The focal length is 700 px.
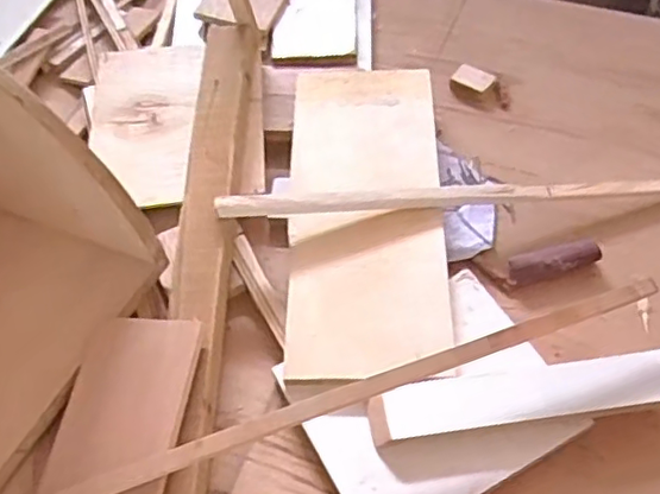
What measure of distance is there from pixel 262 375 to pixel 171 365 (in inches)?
4.04

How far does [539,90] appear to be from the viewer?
3.091 feet

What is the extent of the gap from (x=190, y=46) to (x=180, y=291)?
1.318 feet

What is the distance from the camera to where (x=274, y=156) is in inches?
34.57

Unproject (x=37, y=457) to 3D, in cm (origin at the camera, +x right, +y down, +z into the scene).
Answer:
(-27.0, 19.5, 66.4)

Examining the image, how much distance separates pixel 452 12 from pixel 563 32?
16.6 cm

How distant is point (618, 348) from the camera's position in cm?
72.2

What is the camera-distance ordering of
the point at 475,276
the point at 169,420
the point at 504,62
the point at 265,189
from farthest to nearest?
1. the point at 504,62
2. the point at 265,189
3. the point at 475,276
4. the point at 169,420

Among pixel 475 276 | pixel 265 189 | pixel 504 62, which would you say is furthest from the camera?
pixel 504 62

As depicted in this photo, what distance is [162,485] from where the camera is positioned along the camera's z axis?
61.0 cm

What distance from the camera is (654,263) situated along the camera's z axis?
0.76 meters

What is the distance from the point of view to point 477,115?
3.019 ft

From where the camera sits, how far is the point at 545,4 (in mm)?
1052

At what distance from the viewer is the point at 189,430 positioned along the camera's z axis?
64.6cm

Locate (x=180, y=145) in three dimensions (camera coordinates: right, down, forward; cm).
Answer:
(-18.3, -12.5, 87.2)

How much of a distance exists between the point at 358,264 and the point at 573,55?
1.581ft

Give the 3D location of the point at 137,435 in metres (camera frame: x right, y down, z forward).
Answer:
(-0.169, 0.165, 0.625)

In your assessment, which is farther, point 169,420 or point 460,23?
point 460,23

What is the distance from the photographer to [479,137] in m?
0.91

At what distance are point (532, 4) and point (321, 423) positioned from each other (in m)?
0.73

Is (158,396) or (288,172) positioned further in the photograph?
(288,172)

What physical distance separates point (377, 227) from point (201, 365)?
9.52 inches
